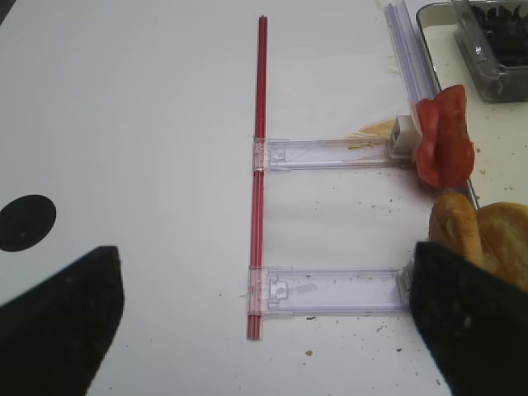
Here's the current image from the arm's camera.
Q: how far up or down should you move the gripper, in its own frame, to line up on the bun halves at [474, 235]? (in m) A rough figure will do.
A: down by 0.05 m
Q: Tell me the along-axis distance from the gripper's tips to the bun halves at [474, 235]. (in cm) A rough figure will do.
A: 12 cm
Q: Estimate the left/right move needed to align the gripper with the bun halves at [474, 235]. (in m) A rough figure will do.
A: right by 0.13 m
